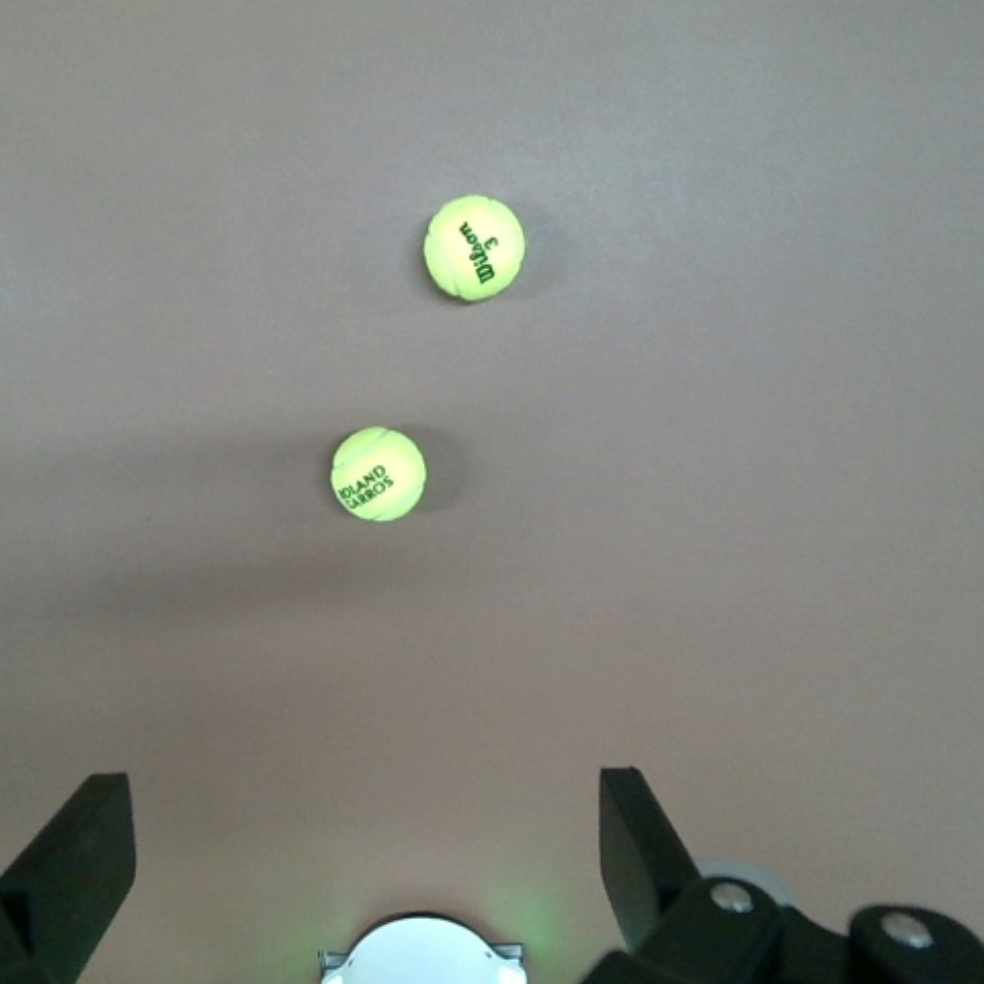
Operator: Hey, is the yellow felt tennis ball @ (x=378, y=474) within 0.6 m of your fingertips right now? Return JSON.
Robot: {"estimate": true}
